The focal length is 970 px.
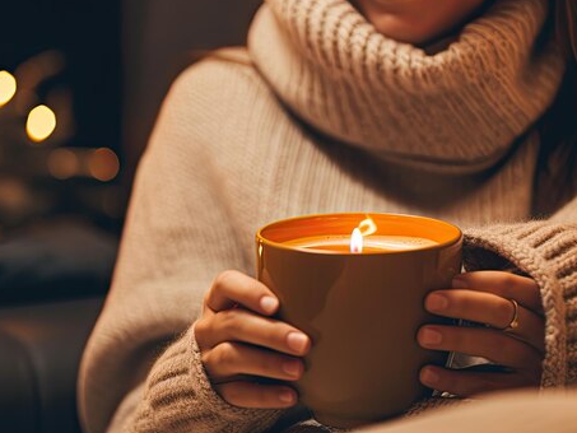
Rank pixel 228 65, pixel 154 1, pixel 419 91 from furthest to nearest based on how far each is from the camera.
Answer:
pixel 154 1 → pixel 228 65 → pixel 419 91

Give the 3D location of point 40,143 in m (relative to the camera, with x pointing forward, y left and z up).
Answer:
(2.34, 0.60, 0.18)

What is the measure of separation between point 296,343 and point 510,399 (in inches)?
6.0

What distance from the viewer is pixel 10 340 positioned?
4.11 feet

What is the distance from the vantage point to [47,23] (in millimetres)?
2706

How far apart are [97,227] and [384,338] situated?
6.88 ft

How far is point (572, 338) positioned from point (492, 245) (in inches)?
3.1

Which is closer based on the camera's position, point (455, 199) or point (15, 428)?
point (455, 199)

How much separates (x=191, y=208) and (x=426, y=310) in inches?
19.0

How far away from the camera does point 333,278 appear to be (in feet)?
1.78

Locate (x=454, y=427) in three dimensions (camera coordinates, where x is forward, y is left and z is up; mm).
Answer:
(431, -73, -93)

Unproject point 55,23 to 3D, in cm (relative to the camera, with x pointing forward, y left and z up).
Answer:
(271, 65, 54)

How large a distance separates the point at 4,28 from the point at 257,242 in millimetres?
2283

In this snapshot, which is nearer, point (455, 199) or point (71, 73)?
point (455, 199)

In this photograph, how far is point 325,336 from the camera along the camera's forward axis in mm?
561

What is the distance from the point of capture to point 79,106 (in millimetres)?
2770

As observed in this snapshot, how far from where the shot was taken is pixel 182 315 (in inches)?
36.5

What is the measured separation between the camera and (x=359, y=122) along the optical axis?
3.14ft

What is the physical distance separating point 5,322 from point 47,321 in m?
0.06

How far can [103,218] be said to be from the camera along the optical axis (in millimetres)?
2553

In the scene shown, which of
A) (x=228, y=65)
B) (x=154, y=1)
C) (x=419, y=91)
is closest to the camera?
(x=419, y=91)

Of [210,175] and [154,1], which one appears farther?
[154,1]

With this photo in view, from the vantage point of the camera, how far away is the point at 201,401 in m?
0.69
